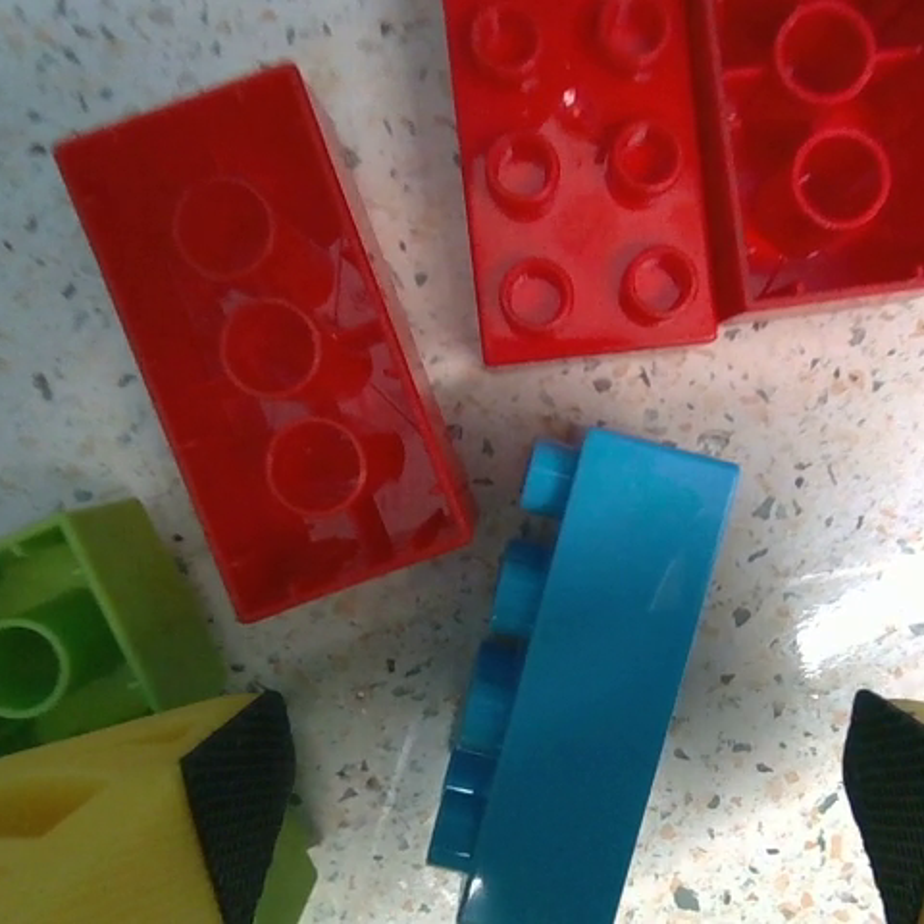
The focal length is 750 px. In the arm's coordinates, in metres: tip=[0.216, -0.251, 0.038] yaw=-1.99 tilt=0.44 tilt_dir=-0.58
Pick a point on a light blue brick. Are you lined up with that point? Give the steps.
Light blue brick: pixel (599, 655)
Where the gripper would land: (568, 736)
Error right in the picture: about 0.004 m
Error up in the picture: about 0.011 m
Picture right, in the arm's axes = (cos(yaw), sin(yaw)) = (cos(-1.99), sin(-1.99)) = (-0.407, -0.913)
Picture up, in the arm's axes = (-sin(yaw), cos(yaw)) = (0.913, -0.407)
Move = error right * picture right + error up * picture up = 0.004 * (-0.407, -0.913) + 0.011 * (0.913, -0.407) = (0.008, -0.008) m
Target = tip + move = (0.216, -0.251) + (0.008, -0.008) = (0.224, -0.259) m
Distance to move = sqrt(0.008^2 + (-0.008)^2) = 0.011 m
Lined up (within 0.02 m)? 0.011 < 0.02, so yes
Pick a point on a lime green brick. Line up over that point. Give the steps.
Lime green brick: pixel (58, 647)
Where the gripper would land: (568, 736)
Error right in the picture: about -0.065 m
Error up in the picture: about 0.010 m
Picture right, in the arm's axes = (cos(yaw), sin(yaw)) = (cos(-1.99), sin(-1.99)) = (-0.407, -0.913)
Picture up, in the arm's axes = (-sin(yaw), cos(yaw)) = (0.913, -0.407)
Move = error right * picture right + error up * picture up = -0.065 * (-0.407, -0.913) + 0.010 * (0.913, -0.407) = (0.036, 0.055) m
Target = tip + move = (0.216, -0.251) + (0.036, 0.055) = (0.252, -0.196) m
Distance to move = sqrt(0.036^2 + 0.055^2) = 0.066 m
Lined up before moving (within 0.02 m)? 0.066 >= 0.02, so no
